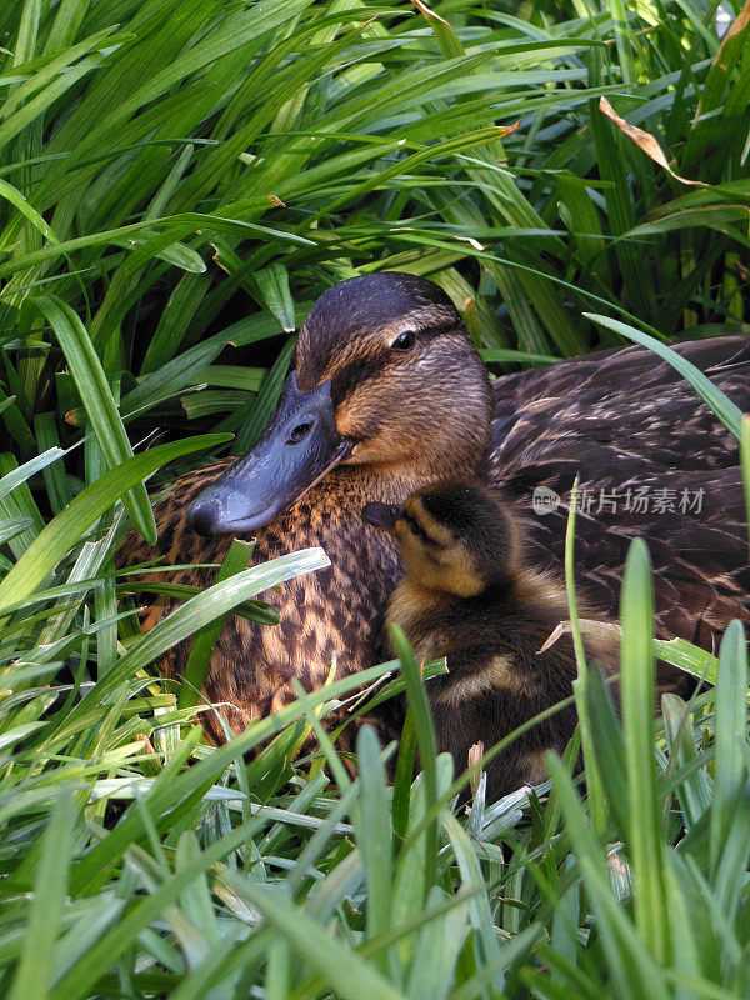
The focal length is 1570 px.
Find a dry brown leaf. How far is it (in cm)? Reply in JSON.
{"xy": [643, 141], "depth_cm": 67.5}
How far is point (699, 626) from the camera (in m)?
0.58
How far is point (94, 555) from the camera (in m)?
0.56
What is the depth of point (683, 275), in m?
0.78
